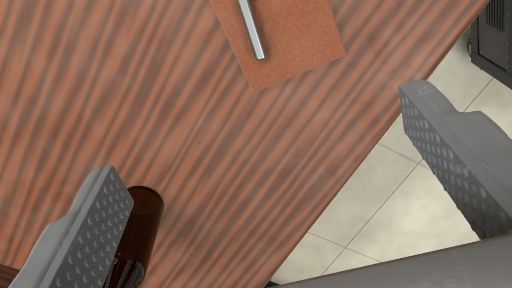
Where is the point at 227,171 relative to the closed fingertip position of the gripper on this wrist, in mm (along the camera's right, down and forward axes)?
(-36, 33, 355)

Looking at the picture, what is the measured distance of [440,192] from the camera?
57.72 inches

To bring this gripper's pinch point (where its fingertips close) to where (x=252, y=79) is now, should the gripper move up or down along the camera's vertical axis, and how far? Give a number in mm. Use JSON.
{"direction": "up", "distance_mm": 73}

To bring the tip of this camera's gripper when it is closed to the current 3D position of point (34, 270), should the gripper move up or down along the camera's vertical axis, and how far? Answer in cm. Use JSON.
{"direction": "down", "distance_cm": 3.4}

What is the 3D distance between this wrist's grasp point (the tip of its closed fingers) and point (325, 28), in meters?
0.297

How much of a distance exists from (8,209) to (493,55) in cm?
110.6

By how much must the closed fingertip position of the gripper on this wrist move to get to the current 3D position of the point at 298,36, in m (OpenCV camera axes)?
(0.044, -0.114, 0.265)

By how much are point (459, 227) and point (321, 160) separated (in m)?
1.300

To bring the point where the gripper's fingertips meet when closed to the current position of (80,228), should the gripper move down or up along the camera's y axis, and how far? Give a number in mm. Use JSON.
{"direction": "down", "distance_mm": 25}

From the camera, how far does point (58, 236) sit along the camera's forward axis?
123 mm

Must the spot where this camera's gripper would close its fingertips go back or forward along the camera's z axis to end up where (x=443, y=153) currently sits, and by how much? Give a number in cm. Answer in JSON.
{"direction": "back", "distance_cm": 4.4}

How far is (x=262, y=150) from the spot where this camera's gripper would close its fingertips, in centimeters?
34.1

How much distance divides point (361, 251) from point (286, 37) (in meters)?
1.362

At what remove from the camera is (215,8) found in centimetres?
40.4

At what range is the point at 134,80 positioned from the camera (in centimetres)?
44.6

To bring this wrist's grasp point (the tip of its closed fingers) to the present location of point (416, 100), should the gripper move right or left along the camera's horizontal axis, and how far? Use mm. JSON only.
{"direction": "right", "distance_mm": 52}

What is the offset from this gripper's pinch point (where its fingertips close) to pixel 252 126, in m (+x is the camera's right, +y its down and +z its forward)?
(-0.004, -0.022, 0.323)

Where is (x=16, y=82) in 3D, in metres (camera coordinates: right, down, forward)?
(-0.265, -0.068, 0.444)

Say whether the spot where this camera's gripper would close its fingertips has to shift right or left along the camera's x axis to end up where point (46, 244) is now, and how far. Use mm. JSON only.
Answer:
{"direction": "left", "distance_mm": 64}

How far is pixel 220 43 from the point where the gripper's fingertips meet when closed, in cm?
29.6
